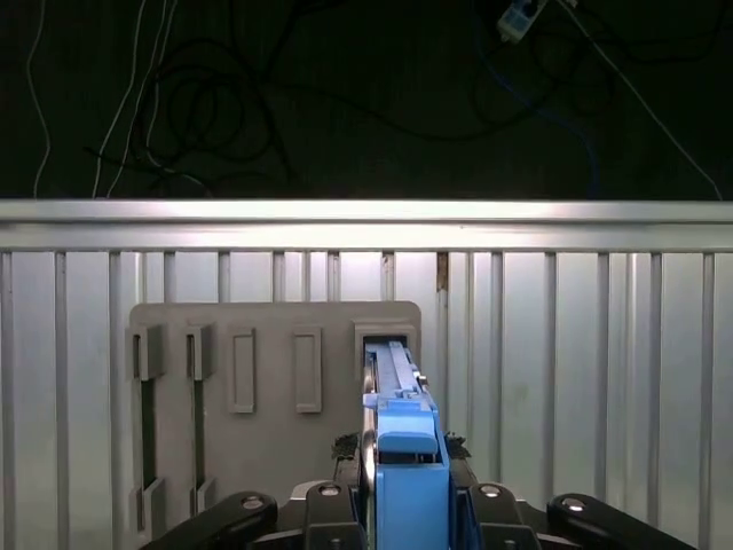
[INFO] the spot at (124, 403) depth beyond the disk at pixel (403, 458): 19.4 cm
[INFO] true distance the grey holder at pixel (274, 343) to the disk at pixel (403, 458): 20.0 cm
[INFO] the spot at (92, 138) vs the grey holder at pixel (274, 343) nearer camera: The grey holder at pixel (274, 343)
